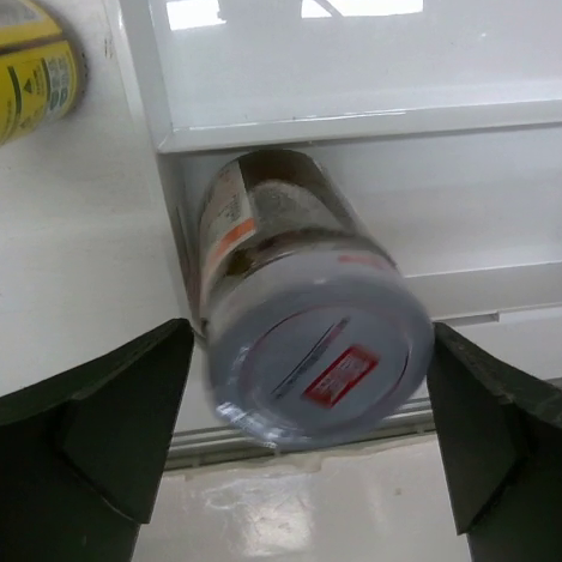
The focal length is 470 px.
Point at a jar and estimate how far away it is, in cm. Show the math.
Pixel: (319, 334)
Endpoints: (207, 357), (378, 244)
Apparent size = √((378 - 207)² + (357 - 244)²) = 205 px
True size ≈ 5.0 cm
Distance = focal length × true size / apparent size = 470 × 5.0 / 205 = 11.5 cm
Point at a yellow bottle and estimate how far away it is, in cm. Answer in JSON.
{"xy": [14, 67], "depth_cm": 12.4}
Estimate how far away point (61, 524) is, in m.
0.079
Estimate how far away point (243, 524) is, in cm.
31.7
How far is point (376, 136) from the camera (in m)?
0.195
